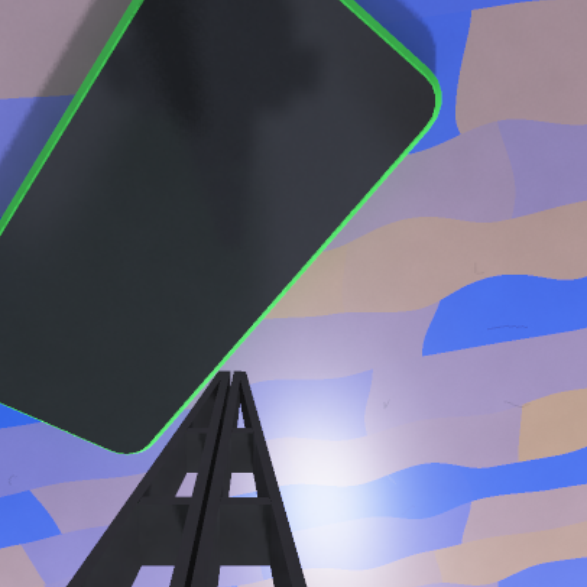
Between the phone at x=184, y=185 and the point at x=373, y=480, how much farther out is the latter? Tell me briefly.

About 2.9 in further away.

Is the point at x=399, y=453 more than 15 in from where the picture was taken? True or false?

false

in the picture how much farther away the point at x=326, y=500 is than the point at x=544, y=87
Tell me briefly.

3.0 in, approximately.

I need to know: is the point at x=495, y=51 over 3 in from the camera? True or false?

true

